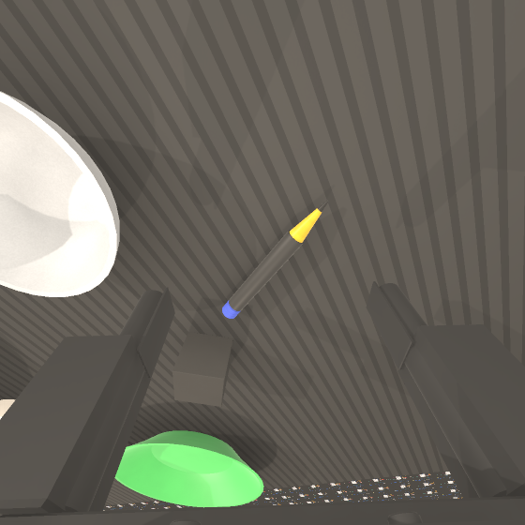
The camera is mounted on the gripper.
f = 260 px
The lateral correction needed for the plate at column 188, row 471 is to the left.
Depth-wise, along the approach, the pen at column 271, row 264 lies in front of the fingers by 21mm.
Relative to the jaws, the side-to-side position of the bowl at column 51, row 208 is 107mm left.
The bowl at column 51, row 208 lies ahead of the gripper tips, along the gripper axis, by 36mm.
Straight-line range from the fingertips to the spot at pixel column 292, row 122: 73mm.
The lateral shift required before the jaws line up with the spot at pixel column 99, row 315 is 111mm left.
